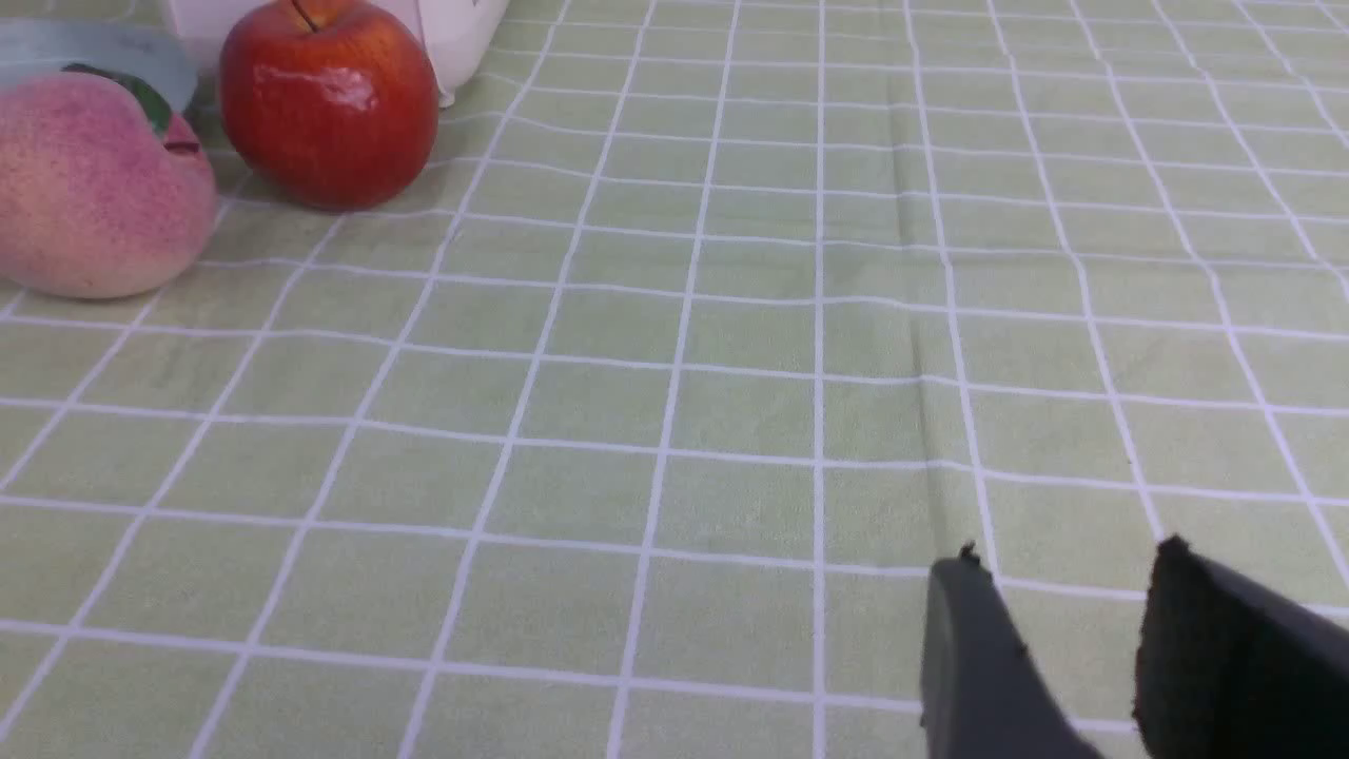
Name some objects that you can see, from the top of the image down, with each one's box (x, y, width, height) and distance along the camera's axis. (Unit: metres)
red apple: [218, 0, 220, 211]; 0.342 m
light blue plate: [0, 19, 198, 94]; 0.467 m
pink peach: [0, 73, 217, 225]; 0.306 m

